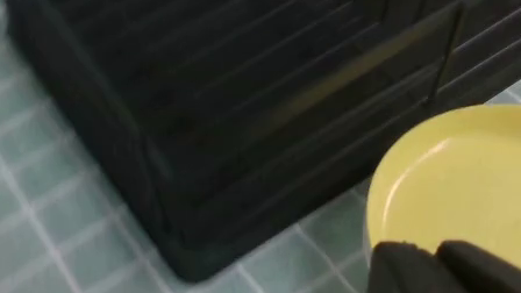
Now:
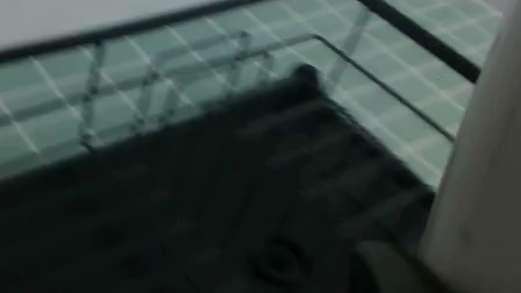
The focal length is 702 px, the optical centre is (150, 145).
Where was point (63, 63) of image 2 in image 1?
out of view
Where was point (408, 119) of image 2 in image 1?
out of view
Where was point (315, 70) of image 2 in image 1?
out of view
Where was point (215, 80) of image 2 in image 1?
out of view
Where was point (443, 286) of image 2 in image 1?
on the gripper
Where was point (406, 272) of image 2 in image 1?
on the gripper
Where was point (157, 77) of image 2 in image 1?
out of view
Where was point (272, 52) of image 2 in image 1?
out of view
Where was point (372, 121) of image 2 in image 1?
out of view
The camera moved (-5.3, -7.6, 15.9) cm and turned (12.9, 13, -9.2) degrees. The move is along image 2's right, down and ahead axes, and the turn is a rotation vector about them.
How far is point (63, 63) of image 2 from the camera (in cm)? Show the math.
In image 1: out of view, so can't triangulate
Estimated depth ~ 60.9 cm
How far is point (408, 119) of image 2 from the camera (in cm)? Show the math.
In image 1: out of view, so can't triangulate
Estimated depth ~ 58.2 cm
